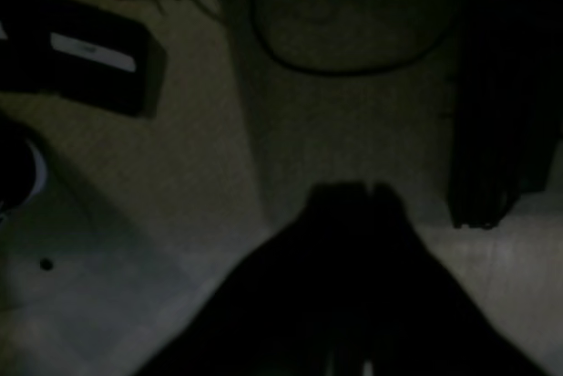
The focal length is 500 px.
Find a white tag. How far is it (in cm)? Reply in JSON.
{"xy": [66, 44], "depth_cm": 57.2}
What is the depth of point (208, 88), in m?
0.611
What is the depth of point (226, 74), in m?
0.601
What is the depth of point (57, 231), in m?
0.759
